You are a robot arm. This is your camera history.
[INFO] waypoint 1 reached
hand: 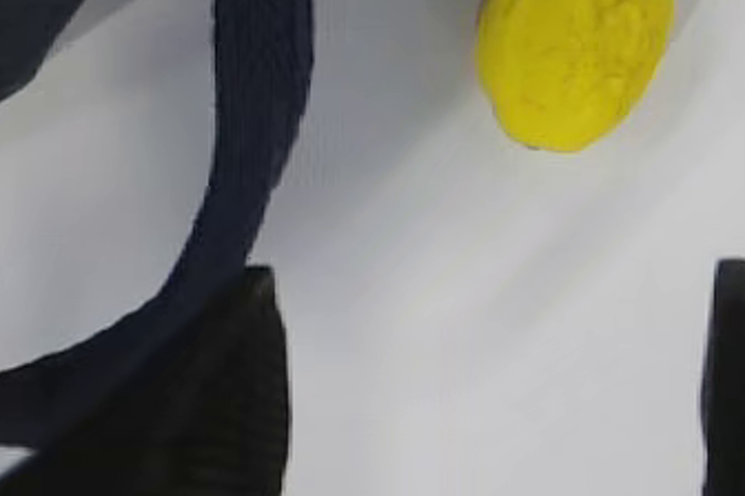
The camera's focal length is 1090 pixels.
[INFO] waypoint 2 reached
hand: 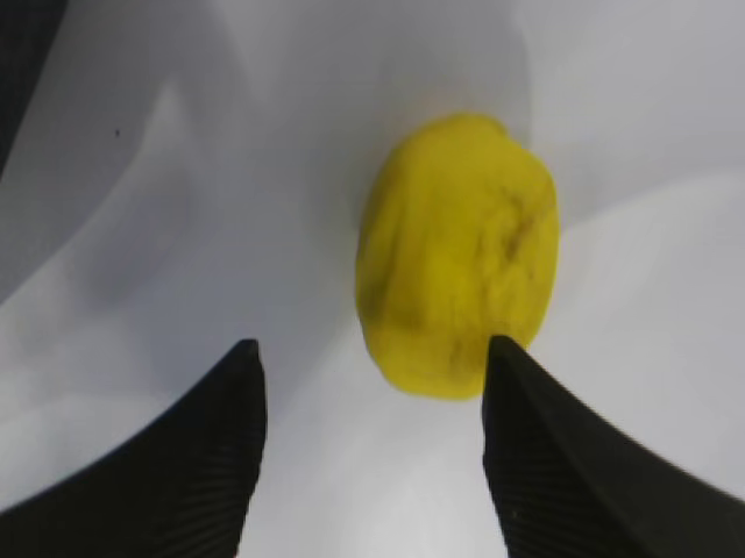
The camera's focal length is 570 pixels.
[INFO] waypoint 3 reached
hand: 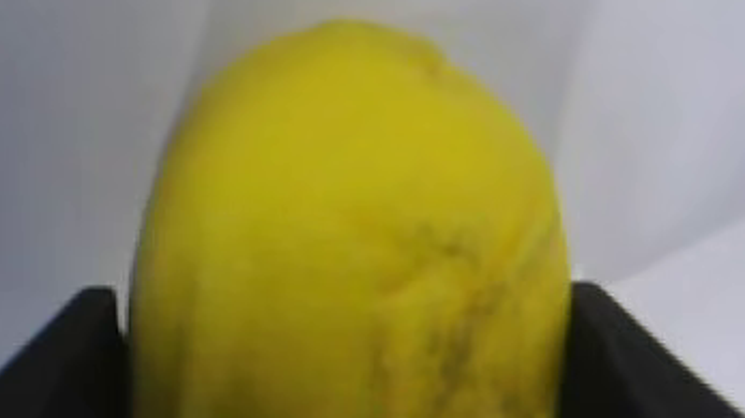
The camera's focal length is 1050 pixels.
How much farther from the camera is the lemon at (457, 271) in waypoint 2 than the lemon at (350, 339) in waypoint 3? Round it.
2 cm
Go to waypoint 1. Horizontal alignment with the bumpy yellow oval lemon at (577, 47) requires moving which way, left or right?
right
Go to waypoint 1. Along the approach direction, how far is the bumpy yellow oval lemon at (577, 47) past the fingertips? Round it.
16 cm
